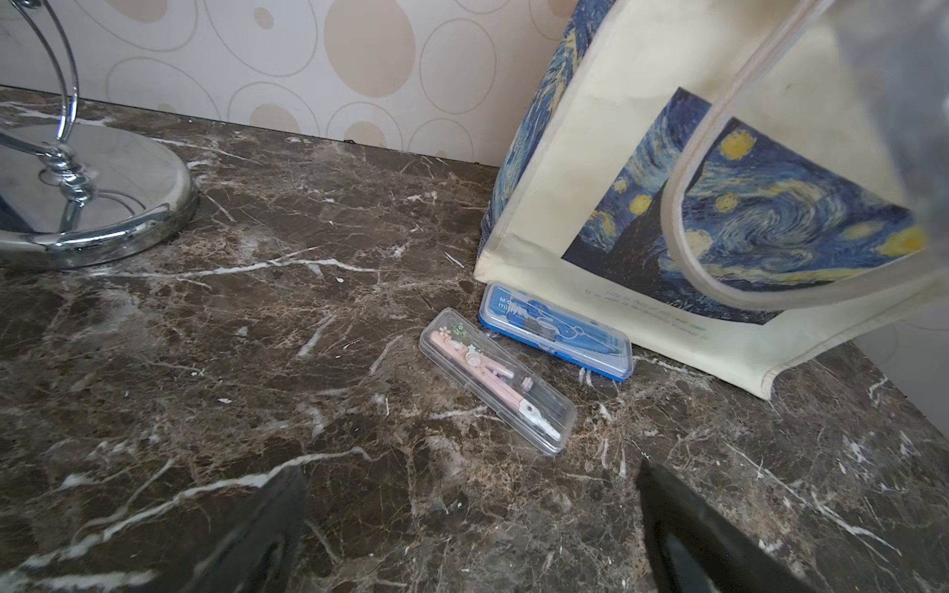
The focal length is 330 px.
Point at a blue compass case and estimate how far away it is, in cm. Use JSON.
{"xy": [555, 330], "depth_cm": 32.0}
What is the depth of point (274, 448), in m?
0.208
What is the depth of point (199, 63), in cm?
36.7
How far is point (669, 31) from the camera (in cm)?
19.0
